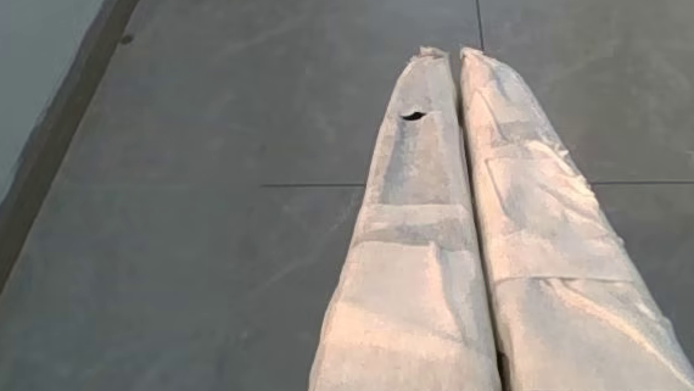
the spot at [108, 347] camera depth (cm): 90.9
the spot at [636, 134] depth (from camera) (cm): 108.8
less depth (the spot at [200, 156] vs the spot at [172, 33]): spot at [200, 156]
closer: the spot at [303, 330] or the spot at [353, 160]: spot at [303, 330]
the spot at [346, 205] camera distance (cm): 100.9
real distance the spot at [636, 134] to the spot at [346, 205] (cm): 42.3
